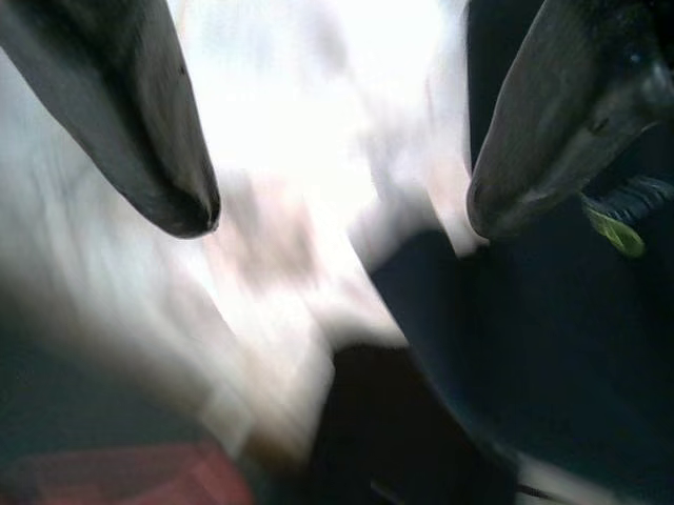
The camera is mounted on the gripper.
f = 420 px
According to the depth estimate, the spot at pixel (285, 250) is 103.9 centimetres from the camera.
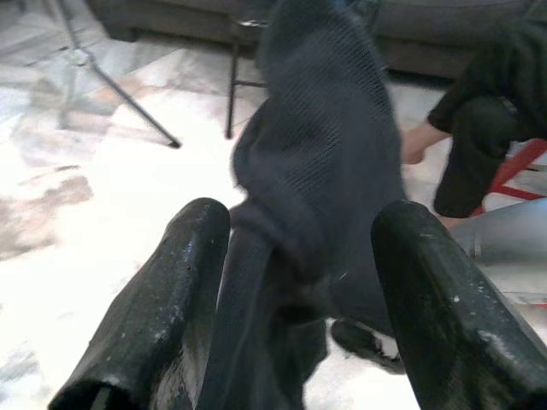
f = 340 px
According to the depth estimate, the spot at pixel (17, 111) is 117.9 centimetres from the camera.
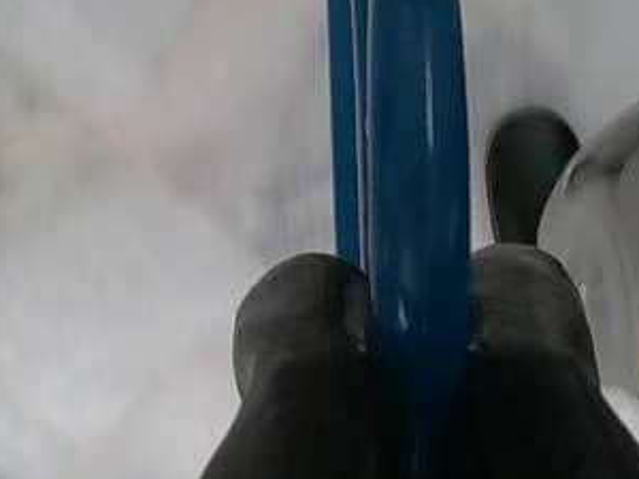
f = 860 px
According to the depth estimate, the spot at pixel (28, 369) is 67.3 centimetres from the camera.
